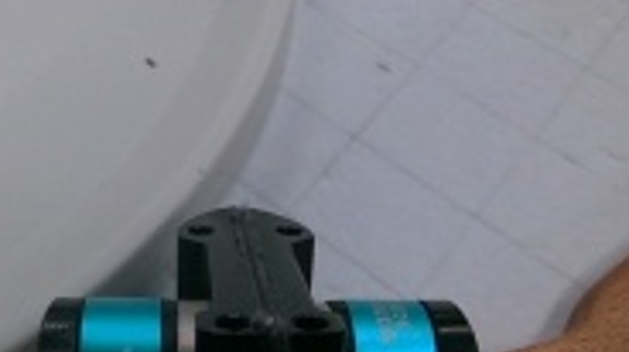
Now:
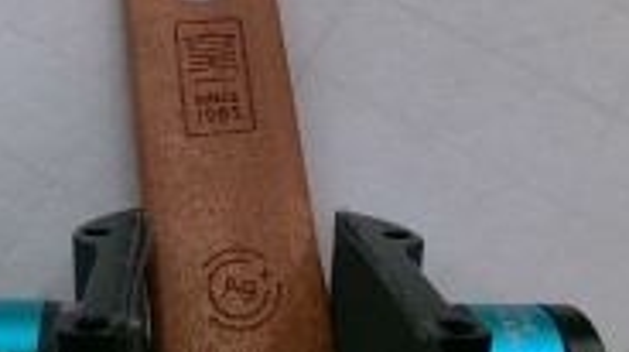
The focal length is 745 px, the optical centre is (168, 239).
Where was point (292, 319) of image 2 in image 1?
moved
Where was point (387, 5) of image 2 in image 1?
out of view
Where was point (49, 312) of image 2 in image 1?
on the gripper
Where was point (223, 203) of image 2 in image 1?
moved
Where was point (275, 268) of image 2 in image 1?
moved
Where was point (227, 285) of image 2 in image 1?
moved
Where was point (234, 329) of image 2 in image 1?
moved
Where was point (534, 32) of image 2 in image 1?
out of view
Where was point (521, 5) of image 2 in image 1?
out of view
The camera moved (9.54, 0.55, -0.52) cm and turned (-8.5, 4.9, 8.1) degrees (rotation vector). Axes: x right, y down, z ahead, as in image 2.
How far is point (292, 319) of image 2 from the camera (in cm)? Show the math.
Match in image 1: it moved, so can't triangulate
Estimated depth ≈ 9.0 cm
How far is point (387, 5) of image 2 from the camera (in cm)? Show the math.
Match in image 1: out of view, so can't triangulate
Estimated depth ≈ 13.0 cm
